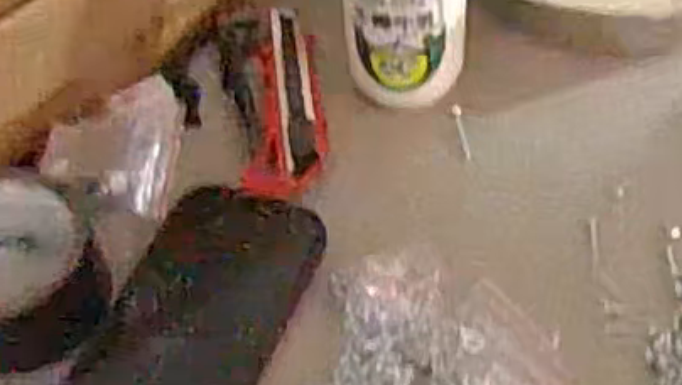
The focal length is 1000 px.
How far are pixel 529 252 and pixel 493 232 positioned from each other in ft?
0.068

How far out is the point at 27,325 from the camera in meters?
0.484

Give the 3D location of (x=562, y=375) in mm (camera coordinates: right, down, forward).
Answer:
(101, 84, 450)

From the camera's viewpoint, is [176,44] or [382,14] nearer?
[382,14]

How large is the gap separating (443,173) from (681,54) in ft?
0.613

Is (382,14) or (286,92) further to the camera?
(286,92)

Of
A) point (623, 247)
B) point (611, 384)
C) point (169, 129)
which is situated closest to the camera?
point (611, 384)

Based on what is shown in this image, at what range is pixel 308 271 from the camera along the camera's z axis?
1.650 feet

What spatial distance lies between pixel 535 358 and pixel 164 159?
225 millimetres

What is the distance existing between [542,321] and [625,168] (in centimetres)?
11.8

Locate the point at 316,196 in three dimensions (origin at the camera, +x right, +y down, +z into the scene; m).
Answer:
(-0.013, 0.002, 0.530)

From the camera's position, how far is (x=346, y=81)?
1.913 ft

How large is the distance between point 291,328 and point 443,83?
170mm

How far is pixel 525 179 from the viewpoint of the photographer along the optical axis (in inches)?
20.95

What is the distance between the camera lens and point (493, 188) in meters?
0.528

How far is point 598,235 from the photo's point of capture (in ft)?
1.658

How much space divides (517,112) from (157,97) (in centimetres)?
20.6

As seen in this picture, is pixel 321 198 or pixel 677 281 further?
pixel 321 198

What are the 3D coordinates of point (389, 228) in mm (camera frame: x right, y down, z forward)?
(25, 19, 510)

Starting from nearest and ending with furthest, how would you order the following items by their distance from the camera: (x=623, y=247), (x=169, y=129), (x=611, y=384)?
(x=611, y=384) → (x=623, y=247) → (x=169, y=129)

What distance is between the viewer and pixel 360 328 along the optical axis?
473 mm

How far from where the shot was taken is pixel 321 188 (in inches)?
21.01

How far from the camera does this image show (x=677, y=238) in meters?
0.497
